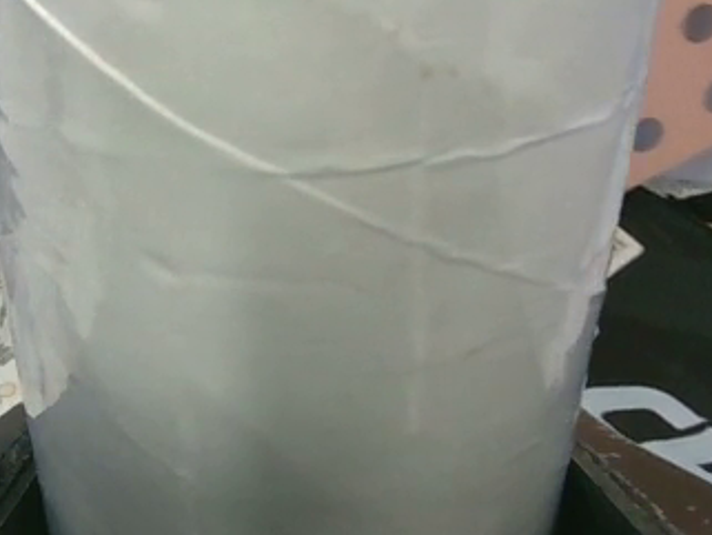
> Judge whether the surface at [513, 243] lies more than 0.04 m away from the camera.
Yes.
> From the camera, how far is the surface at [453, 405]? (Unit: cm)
8.0 cm.
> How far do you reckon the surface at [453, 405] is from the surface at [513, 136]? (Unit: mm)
23 mm.
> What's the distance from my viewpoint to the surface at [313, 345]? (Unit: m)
0.073 m.
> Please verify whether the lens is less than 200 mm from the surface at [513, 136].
Yes.
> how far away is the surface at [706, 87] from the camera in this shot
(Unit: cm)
55.4 cm.
